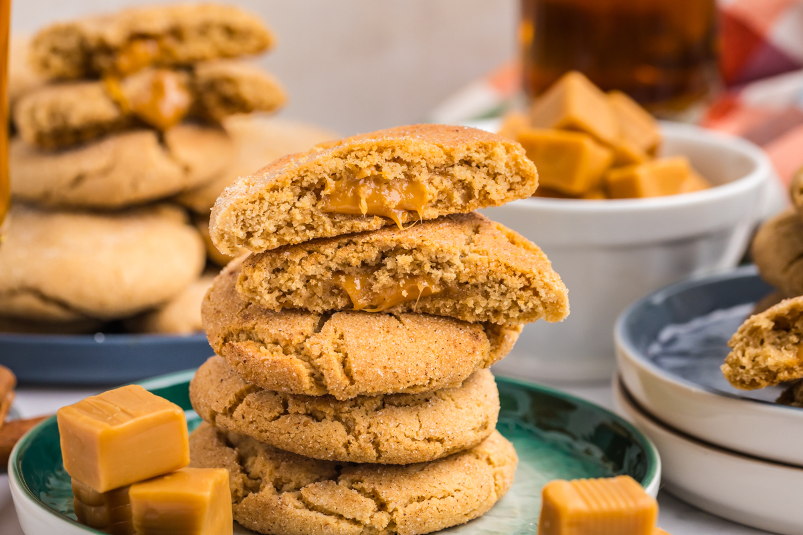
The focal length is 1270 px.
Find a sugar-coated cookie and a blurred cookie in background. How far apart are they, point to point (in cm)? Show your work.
Sugar-coated cookie: pixel (345, 347), depth ≈ 27.9 cm
Blurred cookie in background: pixel (120, 168), depth ≈ 41.2 cm
Offset in the image plane ≈ 9.3 cm
Depth offset = 41.2 - 27.9 = 13.3 cm
Straight-line distance = √(offset in the image plane² + depth offset²) = √(9.3² + 13.3²) = 16.2 cm
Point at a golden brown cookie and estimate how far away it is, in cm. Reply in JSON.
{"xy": [413, 273], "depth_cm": 28.7}
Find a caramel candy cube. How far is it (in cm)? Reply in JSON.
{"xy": [122, 438], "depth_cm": 26.2}
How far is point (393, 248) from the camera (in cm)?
28.4
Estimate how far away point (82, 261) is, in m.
0.400
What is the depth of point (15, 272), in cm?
39.8
